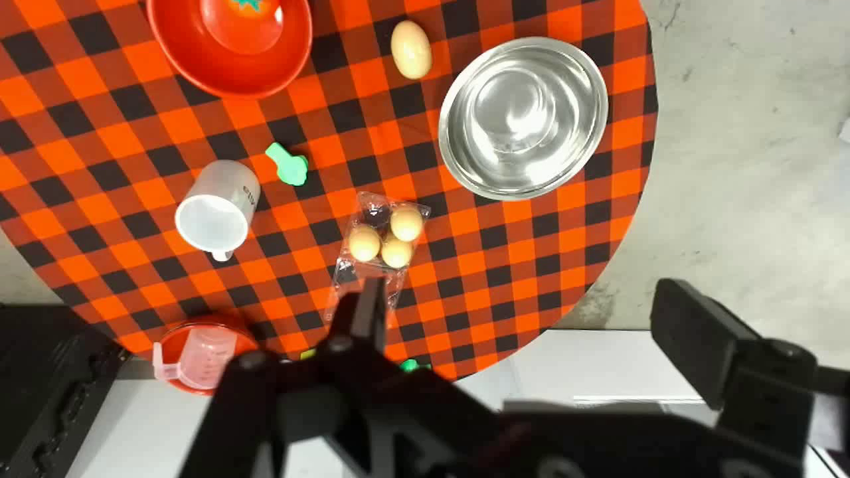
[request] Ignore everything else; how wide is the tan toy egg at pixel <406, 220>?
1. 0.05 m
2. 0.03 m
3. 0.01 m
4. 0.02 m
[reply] 1. 0.05 m
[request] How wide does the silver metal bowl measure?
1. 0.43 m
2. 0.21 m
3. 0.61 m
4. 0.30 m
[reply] 2. 0.21 m
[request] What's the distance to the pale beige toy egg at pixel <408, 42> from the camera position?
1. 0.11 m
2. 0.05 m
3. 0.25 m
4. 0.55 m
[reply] 4. 0.55 m
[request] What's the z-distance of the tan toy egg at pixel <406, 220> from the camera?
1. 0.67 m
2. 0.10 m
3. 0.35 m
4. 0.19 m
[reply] 1. 0.67 m
